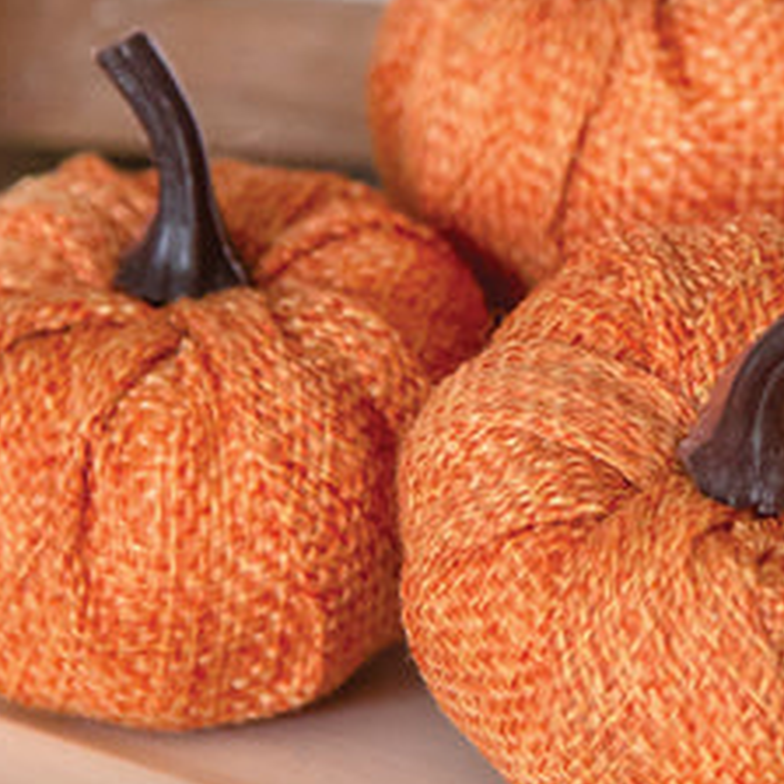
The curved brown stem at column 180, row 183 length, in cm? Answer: I'd guess 3.2 cm.
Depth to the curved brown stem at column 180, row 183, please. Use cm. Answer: The camera is 41.0 cm from the curved brown stem at column 180, row 183.
